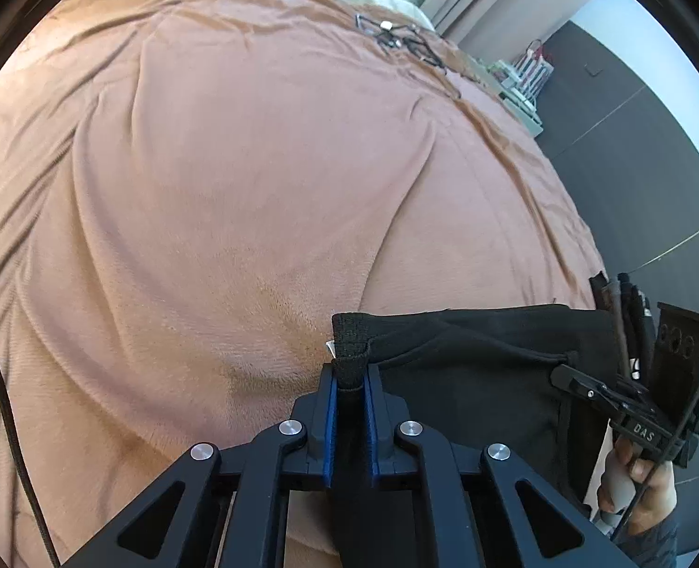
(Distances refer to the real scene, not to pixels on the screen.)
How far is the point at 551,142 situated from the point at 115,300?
66.16 inches

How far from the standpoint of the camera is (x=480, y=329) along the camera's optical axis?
0.477 feet

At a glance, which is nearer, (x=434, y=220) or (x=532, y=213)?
(x=434, y=220)

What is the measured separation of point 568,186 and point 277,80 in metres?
1.446

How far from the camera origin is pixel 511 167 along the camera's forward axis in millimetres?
335

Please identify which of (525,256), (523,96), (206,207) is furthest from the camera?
(523,96)

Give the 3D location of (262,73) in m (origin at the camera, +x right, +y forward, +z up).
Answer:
(-0.080, 0.206, 0.199)

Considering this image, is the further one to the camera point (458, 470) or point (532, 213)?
point (532, 213)

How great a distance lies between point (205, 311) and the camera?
4.35 inches

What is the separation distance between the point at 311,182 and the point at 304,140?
0.043 m

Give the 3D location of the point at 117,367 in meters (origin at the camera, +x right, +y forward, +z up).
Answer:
(-0.093, 0.083, -0.033)

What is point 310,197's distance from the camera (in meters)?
0.161

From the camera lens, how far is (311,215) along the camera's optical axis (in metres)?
0.156

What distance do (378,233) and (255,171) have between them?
0.272 feet

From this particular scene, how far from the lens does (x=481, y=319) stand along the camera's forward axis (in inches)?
5.85

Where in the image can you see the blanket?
(233, 197)

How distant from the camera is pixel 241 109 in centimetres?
17.2

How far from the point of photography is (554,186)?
42.1 cm
